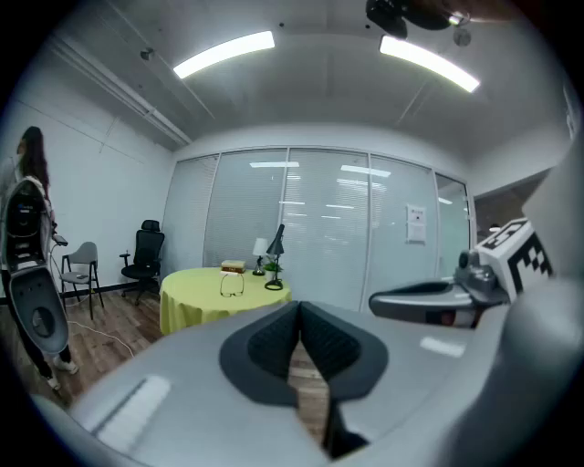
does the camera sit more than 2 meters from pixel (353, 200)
no
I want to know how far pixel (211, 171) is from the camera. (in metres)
From the viewpoint of this photo, pixel (211, 171) is 1.87 meters away.
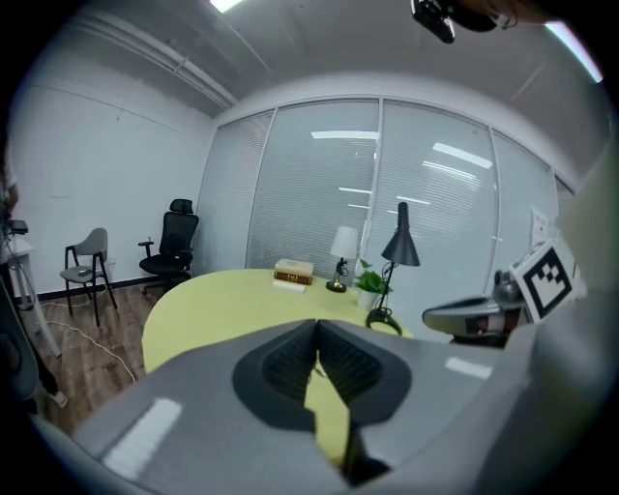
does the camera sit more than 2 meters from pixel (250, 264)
no
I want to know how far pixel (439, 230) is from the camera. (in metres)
From the viewpoint of this photo, pixel (439, 230) is 0.85 meters away.
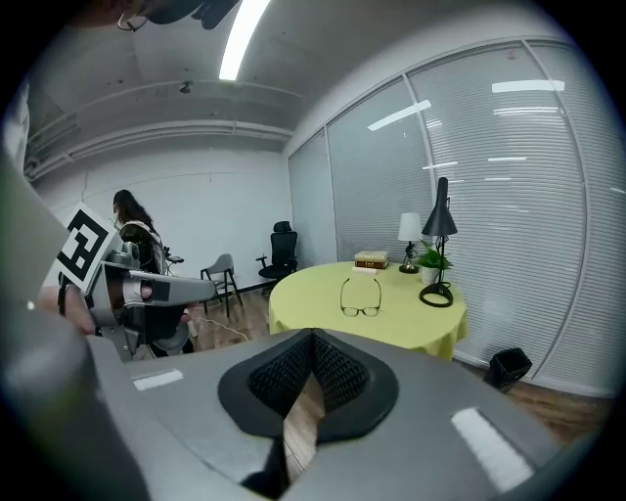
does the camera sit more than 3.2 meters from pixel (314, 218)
no
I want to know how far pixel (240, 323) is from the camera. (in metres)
From the viewpoint of this photo, pixel (240, 323) is 1.58 meters away.
